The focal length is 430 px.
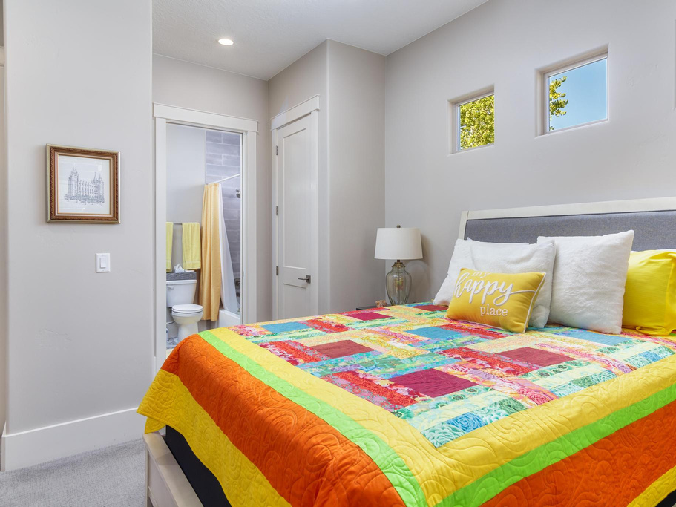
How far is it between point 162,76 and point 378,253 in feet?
7.97

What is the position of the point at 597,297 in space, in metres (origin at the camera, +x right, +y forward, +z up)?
(1.15, 1.90, -0.19)

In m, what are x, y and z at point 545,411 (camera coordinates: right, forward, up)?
(0.51, 1.07, -0.39)

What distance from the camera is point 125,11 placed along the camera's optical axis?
8.26 ft

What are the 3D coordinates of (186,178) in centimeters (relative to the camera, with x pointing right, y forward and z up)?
(-200, 576, 99)

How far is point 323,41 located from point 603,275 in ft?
9.05

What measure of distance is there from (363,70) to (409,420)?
11.1 ft

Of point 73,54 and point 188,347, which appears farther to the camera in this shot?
point 73,54

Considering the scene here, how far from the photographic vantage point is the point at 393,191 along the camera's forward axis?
3771 mm

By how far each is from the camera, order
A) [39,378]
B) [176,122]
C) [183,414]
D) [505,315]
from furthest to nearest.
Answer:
[176,122], [39,378], [505,315], [183,414]

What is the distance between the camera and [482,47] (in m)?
3.02

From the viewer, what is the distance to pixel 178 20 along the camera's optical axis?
10.5 ft

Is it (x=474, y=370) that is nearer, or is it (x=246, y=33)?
(x=474, y=370)

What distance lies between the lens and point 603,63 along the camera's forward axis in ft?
8.05

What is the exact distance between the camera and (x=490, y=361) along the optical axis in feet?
4.66

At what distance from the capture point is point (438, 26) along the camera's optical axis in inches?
131

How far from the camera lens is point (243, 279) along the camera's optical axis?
427 centimetres

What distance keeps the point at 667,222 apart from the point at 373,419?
192 cm

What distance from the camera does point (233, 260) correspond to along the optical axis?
5816 millimetres

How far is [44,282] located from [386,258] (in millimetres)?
2178

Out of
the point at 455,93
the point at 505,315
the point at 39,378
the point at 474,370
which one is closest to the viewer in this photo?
the point at 474,370

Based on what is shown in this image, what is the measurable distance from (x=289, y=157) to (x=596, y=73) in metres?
2.48

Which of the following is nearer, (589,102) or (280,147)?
(589,102)
